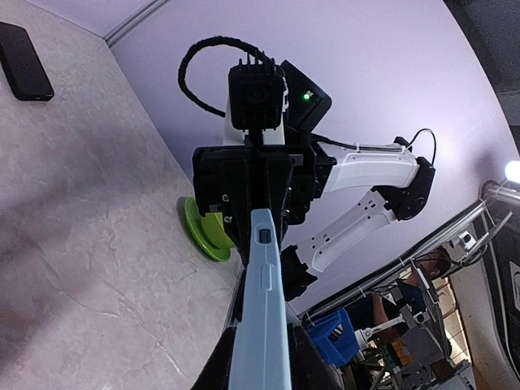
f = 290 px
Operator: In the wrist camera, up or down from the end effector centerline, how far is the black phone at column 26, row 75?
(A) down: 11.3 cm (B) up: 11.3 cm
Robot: B
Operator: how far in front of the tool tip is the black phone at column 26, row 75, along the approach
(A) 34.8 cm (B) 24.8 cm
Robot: B
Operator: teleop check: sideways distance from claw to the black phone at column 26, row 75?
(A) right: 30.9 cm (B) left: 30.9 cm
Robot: B
